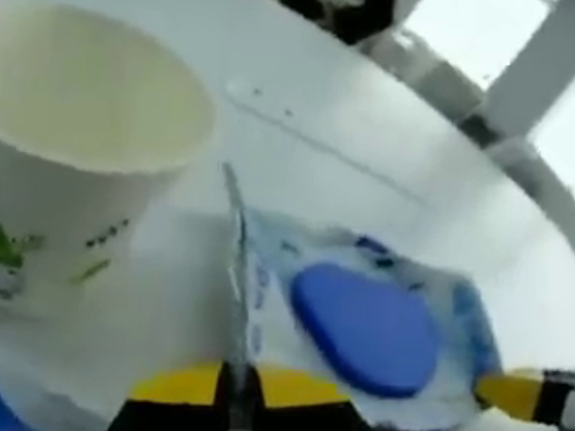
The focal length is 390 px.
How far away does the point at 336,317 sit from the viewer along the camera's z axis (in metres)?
0.17

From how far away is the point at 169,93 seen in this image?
9.0cm

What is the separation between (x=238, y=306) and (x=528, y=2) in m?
3.75

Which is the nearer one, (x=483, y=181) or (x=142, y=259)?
(x=142, y=259)

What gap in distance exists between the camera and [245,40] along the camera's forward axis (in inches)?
16.38

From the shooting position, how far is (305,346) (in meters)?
0.16

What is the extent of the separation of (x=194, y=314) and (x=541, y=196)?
8.910 feet

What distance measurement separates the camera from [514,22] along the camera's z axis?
2653mm

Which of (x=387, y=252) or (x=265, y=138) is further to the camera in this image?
(x=265, y=138)

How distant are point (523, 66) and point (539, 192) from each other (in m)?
1.05

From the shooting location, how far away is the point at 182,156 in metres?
0.08

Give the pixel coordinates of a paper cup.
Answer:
(58,147)

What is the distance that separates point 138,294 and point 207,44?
288 millimetres

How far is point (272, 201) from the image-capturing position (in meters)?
0.23

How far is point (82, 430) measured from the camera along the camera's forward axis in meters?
0.09

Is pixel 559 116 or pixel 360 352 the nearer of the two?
pixel 360 352

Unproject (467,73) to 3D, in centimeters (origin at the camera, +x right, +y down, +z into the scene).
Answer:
(166.2, -124.6, 305.4)

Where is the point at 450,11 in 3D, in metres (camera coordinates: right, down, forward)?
(1.762, -2.055, 3.338)
